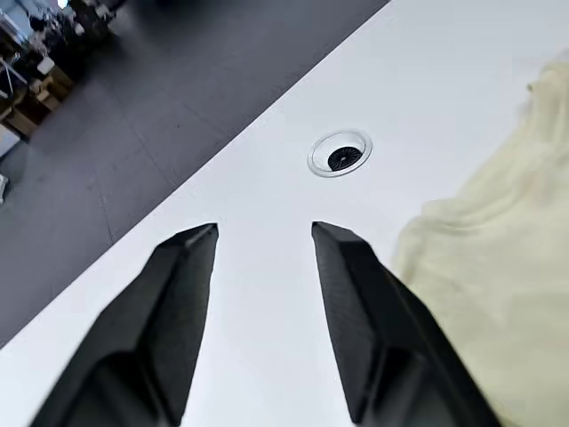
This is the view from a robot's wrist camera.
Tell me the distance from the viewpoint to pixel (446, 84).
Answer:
approximately 26.7 centimeters
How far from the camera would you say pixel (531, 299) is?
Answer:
approximately 14.3 centimeters
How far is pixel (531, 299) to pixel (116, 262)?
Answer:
approximately 38.6 centimeters
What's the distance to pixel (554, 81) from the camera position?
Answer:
approximately 21.4 centimeters
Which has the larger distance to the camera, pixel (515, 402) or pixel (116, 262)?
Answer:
pixel (116, 262)
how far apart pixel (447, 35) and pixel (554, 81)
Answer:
approximately 14.4 centimeters
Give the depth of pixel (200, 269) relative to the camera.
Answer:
approximately 8.2 centimeters
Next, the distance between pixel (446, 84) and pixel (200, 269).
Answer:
approximately 30.4 centimeters
